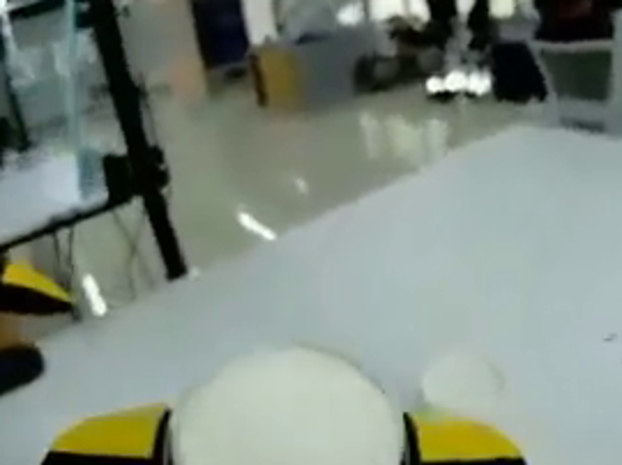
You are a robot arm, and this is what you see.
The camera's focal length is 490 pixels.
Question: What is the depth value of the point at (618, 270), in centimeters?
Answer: Roughly 47.0 centimeters.

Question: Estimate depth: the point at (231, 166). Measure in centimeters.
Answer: Roughly 406.2 centimeters from the viewpoint.

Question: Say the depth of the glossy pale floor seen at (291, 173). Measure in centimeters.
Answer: It's about 369.0 centimeters away.

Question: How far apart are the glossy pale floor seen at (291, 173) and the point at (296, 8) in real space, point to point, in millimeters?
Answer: ~2482 millimeters

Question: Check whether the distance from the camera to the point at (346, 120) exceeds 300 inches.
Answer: No

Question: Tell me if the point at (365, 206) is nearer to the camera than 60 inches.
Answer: Yes

